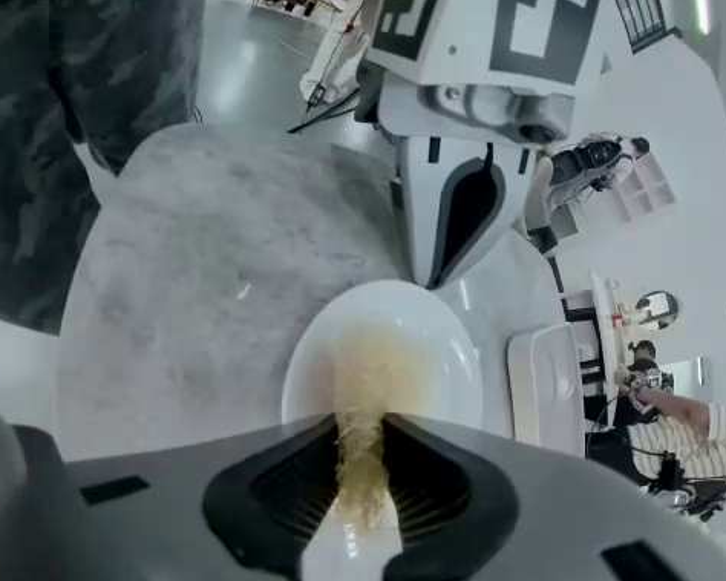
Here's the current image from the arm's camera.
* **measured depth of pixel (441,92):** 7.9 cm
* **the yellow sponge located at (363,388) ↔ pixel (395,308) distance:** 6.2 cm
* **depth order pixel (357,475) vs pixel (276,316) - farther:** Pixel (276,316)
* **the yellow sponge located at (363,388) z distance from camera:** 10.7 cm
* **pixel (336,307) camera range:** 13.0 cm
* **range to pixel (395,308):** 15.3 cm
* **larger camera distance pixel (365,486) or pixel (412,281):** Pixel (412,281)
